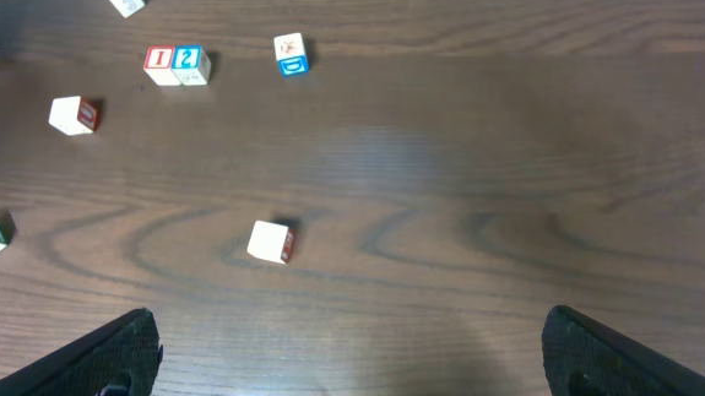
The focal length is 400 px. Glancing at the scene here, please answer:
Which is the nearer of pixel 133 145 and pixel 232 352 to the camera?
pixel 232 352

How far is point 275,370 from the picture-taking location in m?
0.345

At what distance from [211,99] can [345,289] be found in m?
0.255

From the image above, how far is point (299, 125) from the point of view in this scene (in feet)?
1.379

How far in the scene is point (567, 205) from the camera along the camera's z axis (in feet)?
1.232

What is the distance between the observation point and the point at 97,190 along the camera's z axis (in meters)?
0.411

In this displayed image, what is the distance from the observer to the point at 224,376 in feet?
1.136

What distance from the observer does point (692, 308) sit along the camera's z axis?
1.118 feet

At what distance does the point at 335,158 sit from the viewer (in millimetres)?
406

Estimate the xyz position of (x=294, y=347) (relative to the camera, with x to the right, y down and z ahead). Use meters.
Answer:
(-0.051, 0.132, 0.350)

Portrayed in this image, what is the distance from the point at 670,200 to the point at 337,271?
31.4cm

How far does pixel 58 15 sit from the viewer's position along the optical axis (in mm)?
494

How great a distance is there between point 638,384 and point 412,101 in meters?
0.381

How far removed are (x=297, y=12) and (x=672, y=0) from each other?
1.382ft

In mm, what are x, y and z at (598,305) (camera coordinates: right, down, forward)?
(213, 93, 346)

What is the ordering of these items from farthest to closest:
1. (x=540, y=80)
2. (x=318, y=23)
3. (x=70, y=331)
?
(x=318, y=23) > (x=540, y=80) > (x=70, y=331)

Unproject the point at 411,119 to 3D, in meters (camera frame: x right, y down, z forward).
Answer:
(0.061, -0.082, 0.414)

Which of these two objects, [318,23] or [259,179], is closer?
[259,179]

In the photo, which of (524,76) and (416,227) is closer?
(416,227)

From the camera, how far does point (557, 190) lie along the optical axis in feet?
1.248

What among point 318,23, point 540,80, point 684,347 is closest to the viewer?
point 684,347

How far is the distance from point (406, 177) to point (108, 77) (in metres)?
0.366

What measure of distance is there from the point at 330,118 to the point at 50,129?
31.9cm
